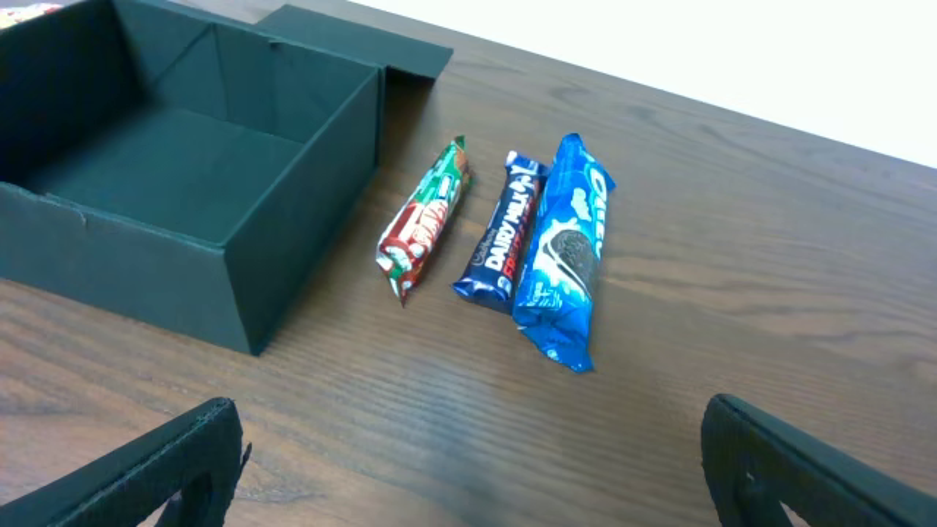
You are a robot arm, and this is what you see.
The green-and-red packet at pixel <415, 229> vs the Oreo packet at pixel <564, 255>: smaller in real life is the green-and-red packet.
Which way the Oreo packet at pixel <564, 255> moves to reach the green-and-red packet at pixel <415, 229>, left or right in the image: left.
